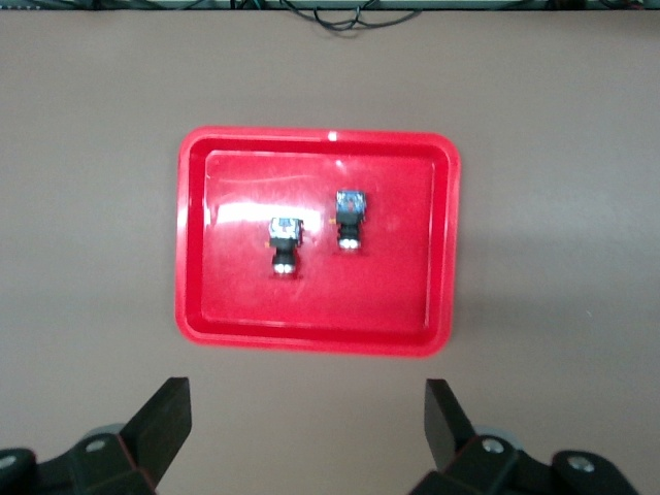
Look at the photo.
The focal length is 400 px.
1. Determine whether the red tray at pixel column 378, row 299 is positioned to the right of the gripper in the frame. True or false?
True.
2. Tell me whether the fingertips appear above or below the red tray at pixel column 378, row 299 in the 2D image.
Below.
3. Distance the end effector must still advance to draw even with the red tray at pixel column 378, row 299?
33.6 cm.
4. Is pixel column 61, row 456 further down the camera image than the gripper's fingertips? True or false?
True.
